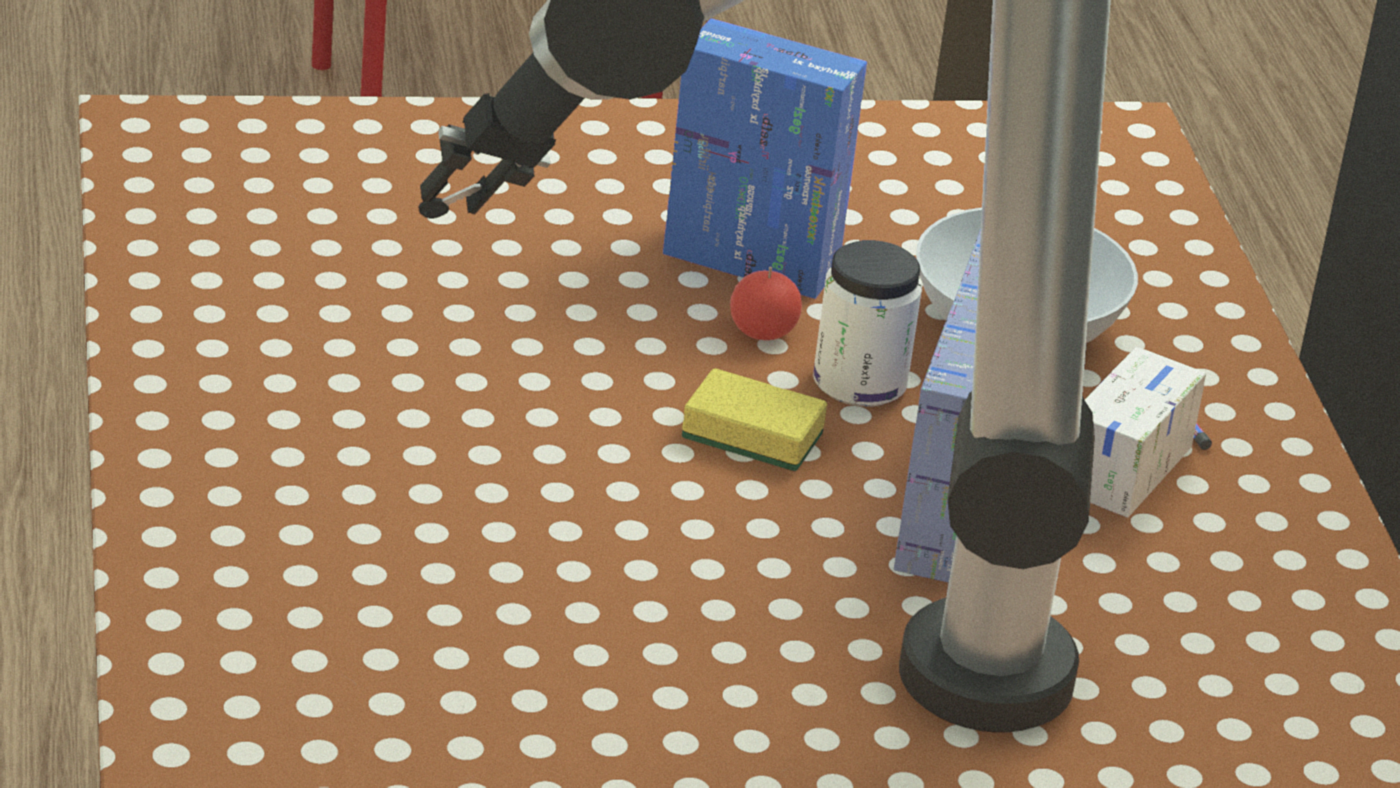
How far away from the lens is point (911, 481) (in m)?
2.904

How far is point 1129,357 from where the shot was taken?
310.5 centimetres

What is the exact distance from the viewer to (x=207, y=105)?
345.9 centimetres

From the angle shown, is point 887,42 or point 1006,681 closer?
point 1006,681

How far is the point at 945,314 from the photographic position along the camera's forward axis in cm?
320.2

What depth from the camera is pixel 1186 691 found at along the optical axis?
2.858 meters

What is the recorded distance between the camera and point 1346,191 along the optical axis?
3711 millimetres

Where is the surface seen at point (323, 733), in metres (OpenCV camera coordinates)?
(-0.274, 0.247, 2.719)

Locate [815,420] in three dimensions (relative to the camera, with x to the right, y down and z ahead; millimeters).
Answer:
(95, 22, 3065)

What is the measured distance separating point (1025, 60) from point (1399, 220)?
3.759 feet

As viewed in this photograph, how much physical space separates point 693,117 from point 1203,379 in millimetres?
499

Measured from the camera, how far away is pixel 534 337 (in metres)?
3.184

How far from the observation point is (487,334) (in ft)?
10.438

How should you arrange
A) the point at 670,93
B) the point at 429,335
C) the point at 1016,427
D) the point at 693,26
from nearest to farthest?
the point at 693,26 → the point at 1016,427 → the point at 429,335 → the point at 670,93

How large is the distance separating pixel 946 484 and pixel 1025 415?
0.241 metres

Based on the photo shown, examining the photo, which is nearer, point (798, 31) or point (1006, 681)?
point (1006, 681)

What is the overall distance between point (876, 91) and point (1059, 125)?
2.846 m

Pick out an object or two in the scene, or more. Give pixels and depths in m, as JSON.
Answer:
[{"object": "key", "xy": [442, 205], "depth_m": 2.679}, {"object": "sponge", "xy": [754, 419], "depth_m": 3.054}]
